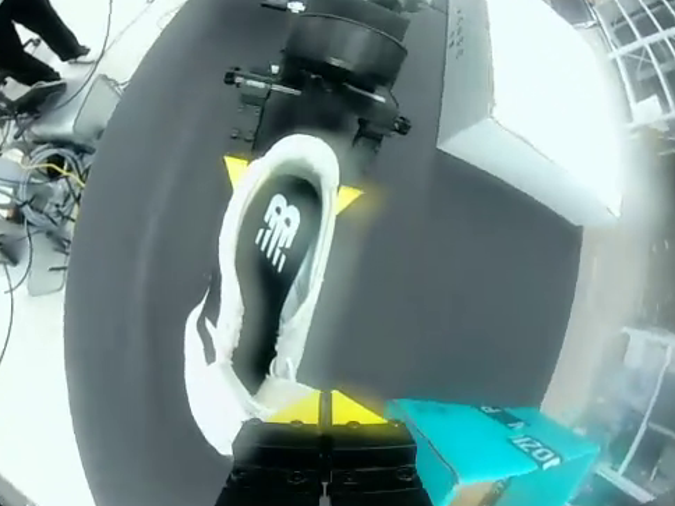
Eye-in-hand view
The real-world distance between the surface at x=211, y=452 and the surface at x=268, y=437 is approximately 286 millimeters.
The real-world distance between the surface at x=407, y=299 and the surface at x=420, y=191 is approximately 118 millimeters.
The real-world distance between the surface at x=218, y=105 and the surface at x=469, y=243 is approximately 322 millimeters.
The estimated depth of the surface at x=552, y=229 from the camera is 356 millimeters.
